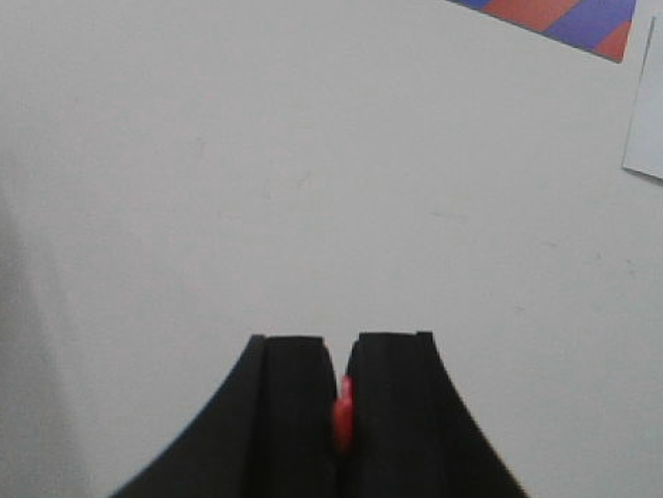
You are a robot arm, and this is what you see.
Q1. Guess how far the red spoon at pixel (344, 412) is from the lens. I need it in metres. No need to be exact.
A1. 0.09 meters

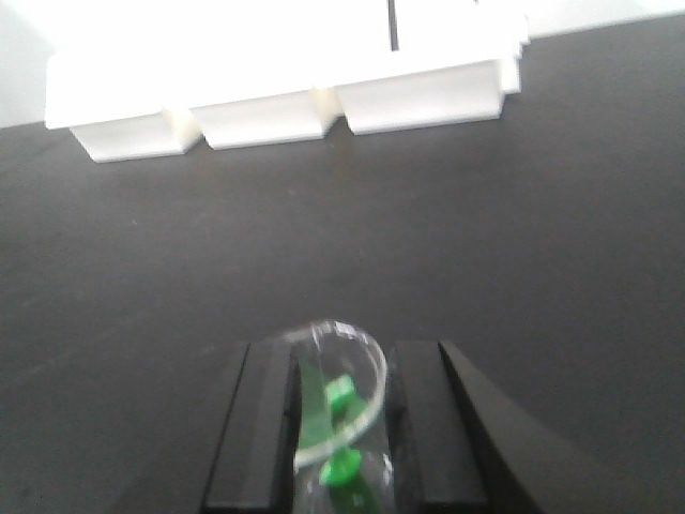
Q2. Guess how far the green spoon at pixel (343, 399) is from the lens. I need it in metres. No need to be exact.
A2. 0.21 meters

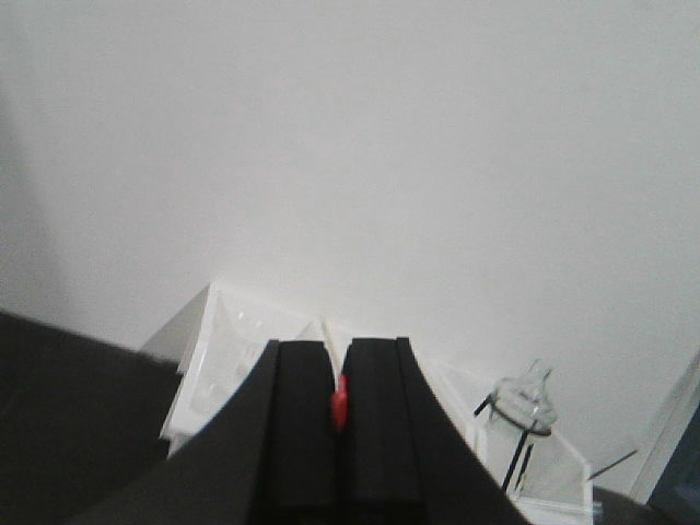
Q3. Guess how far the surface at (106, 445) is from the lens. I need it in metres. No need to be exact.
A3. 0.49 meters

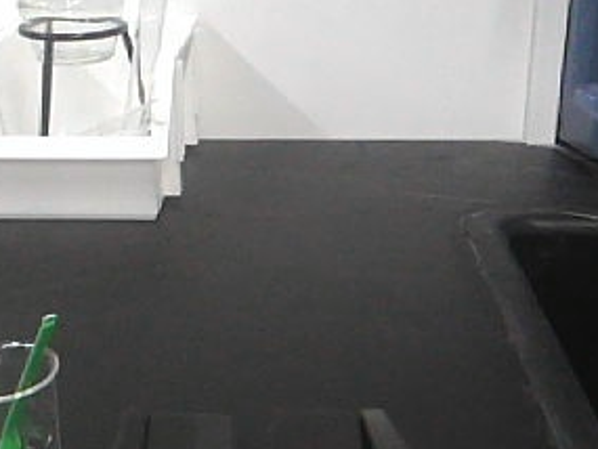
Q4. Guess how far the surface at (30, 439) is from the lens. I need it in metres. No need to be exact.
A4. 0.41 meters

